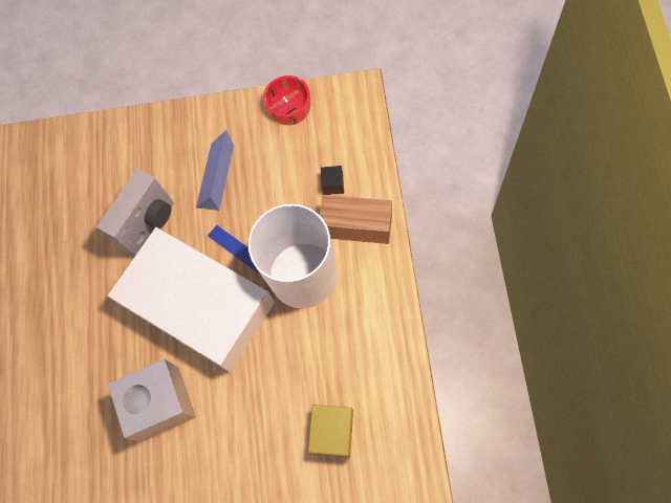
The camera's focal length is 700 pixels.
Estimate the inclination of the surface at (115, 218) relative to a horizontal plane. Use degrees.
0
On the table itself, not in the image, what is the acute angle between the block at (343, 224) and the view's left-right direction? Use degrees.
7
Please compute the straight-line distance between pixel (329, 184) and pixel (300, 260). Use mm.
114
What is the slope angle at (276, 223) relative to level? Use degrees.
89
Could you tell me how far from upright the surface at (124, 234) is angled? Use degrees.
0
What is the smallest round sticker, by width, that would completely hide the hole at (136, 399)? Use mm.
36
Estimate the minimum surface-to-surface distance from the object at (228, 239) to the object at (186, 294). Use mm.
23
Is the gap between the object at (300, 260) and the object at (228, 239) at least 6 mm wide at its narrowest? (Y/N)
Y
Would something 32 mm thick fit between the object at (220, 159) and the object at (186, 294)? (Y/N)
Y
